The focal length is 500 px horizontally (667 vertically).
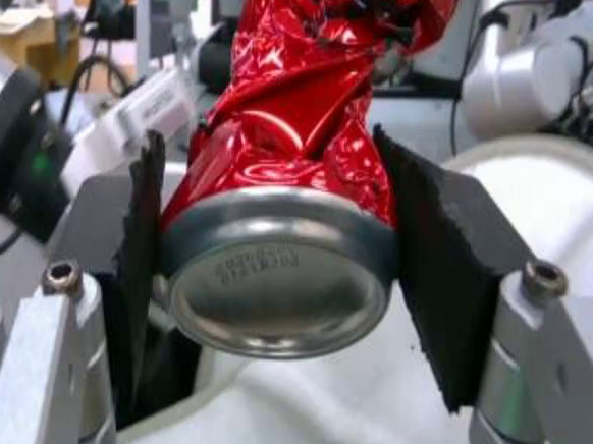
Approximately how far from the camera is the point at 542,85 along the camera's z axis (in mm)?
742

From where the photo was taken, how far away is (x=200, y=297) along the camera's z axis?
0.12m

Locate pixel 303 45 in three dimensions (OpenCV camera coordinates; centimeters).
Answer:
(0.1, -3.5, 12.9)

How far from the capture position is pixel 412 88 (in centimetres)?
105.7

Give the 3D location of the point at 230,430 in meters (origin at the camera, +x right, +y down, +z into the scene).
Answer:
(-0.034, 0.080, 0.258)

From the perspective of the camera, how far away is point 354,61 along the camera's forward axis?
0.13 metres

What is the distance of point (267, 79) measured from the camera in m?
0.12

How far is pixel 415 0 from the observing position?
0.438ft

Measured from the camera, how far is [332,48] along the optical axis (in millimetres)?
130

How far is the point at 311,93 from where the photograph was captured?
0.12m

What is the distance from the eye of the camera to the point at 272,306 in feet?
0.42

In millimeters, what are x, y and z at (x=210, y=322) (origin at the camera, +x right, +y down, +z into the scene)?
(-23, 20, 131)
